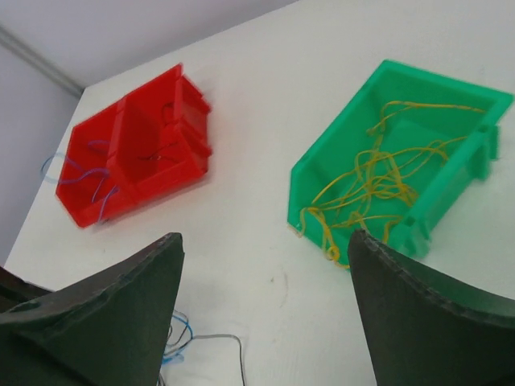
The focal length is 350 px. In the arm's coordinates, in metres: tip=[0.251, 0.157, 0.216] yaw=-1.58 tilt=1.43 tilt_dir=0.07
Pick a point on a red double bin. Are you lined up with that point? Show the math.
Red double bin: at (138, 152)
Spot straight below the gripper: (379, 319)
Offset right in the picture ≈ -0.310 m
Offset up in the picture ≈ 0.267 m
Picture right, in the arm's axes = (cos(yaw), sin(yaw)) = (cos(-1.58), sin(-1.58)) = (-0.009, -1.000)
Picture up, in the arm's axes = (-sin(yaw), cos(yaw)) = (1.000, -0.009)
Move = offset right · picture right + offset up · picture up = -0.310 · (-0.009, -1.000) + 0.267 · (1.000, -0.009) = (0.270, 0.308) m
Goal = tip + move = (0.251, 0.157) + (0.270, 0.308) = (0.521, 0.465) m
Length of the move = √(0.270² + 0.308²) = 0.410 m
Lined up (within 0.02 m)? 0.410 ≥ 0.02, so no
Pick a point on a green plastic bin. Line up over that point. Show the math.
Green plastic bin: at (399, 82)
Spot straight below the gripper: (379, 319)
Offset right in the picture ≈ 0.067 m
Offset up in the picture ≈ 0.200 m
Picture right, in the arm's axes = (cos(yaw), sin(yaw)) = (cos(-1.58), sin(-1.58)) = (-0.009, -1.000)
Picture up, in the arm's axes = (-sin(yaw), cos(yaw)) = (1.000, -0.009)
Move = offset right · picture right + offset up · picture up = 0.067 · (-0.009, -1.000) + 0.200 · (1.000, -0.009) = (0.199, -0.069) m
Goal = tip + move = (0.251, 0.157) + (0.199, -0.069) = (0.450, 0.088) m
Length of the move = √(0.199² + (-0.069)²) = 0.211 m
Lined up already (within 0.02 m)? 0.211 ≥ 0.02, so no
